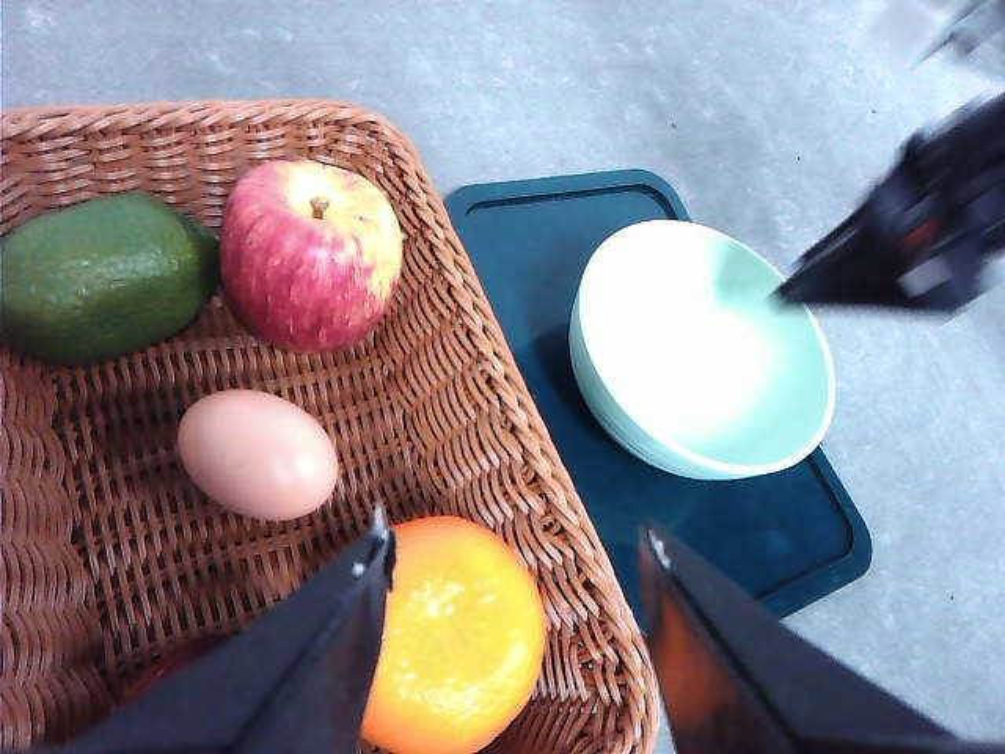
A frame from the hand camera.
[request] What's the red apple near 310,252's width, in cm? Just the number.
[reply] 6.7
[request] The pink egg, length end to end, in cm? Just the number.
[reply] 5.9
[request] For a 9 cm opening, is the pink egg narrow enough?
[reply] yes
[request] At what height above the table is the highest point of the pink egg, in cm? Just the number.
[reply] 5.1
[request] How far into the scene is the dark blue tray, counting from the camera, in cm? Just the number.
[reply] 37.9
